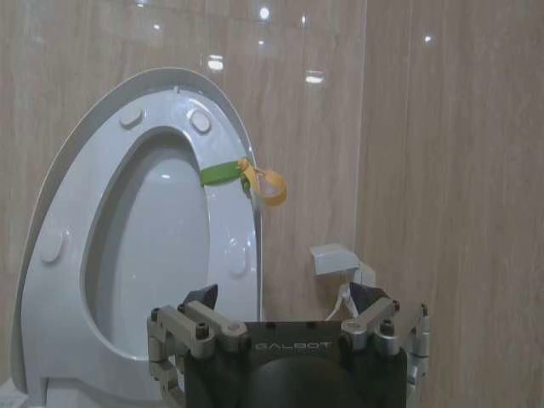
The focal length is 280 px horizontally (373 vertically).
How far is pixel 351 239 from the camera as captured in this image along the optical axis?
821 millimetres

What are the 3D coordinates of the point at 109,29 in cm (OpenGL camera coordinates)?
(-47.7, 38.5, -79.3)

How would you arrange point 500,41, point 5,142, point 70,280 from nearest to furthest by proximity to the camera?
point 500,41, point 70,280, point 5,142

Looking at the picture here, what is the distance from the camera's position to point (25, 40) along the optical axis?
0.77m

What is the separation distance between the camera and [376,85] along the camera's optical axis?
29.84 inches

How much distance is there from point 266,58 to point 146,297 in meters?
0.60

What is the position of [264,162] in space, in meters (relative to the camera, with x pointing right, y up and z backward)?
(-0.029, 0.099, -0.821)

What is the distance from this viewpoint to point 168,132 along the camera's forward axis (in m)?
0.53

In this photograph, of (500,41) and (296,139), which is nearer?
(500,41)

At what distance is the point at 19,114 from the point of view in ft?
2.48

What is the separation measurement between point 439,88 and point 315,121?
381mm

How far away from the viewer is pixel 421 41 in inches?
22.19

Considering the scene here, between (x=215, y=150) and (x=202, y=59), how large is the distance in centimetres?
40.3

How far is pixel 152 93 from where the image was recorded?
567 millimetres

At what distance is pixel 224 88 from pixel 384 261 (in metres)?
0.57

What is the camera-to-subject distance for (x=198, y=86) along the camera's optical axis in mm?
576

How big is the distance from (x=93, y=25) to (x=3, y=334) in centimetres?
67.1

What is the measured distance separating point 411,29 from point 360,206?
0.36 meters

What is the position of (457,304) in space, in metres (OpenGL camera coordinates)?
(0.278, -0.111, -0.415)

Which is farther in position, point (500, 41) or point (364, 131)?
point (364, 131)

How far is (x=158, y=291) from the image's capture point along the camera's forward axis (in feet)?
1.66

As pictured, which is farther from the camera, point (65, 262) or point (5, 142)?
point (5, 142)

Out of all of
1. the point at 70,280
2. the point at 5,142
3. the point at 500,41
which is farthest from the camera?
the point at 5,142
